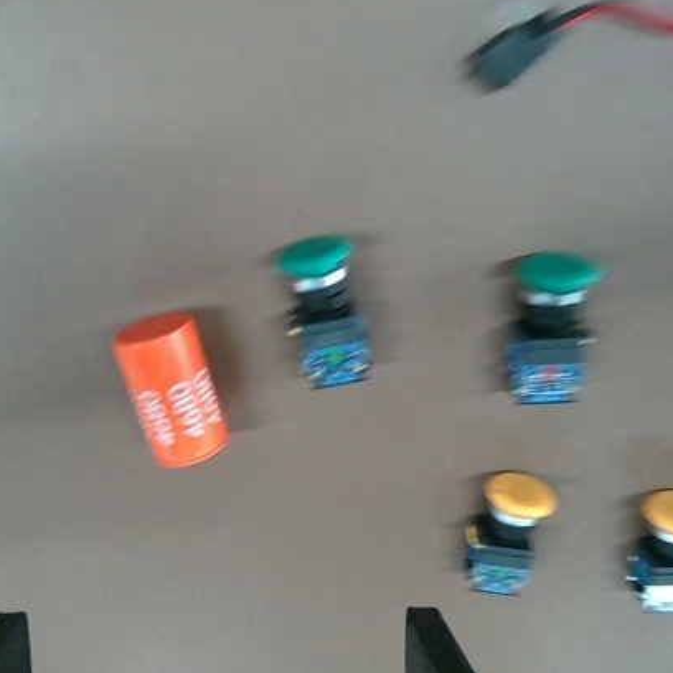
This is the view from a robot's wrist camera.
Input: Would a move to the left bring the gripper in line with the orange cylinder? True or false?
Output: true
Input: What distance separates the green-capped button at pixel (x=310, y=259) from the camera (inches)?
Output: 13.0 inches
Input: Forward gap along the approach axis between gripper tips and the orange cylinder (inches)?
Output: 7.5 inches
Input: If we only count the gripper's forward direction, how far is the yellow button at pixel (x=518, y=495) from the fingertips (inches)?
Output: 8.7 inches
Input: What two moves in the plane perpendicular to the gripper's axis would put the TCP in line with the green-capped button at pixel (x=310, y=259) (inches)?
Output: right by 1.4 inches and up by 4.4 inches
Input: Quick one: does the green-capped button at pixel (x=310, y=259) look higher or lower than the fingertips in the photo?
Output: higher
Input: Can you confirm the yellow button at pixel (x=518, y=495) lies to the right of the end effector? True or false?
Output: true
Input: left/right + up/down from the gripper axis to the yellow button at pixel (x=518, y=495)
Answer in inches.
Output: right by 6.5 inches and down by 1.0 inches
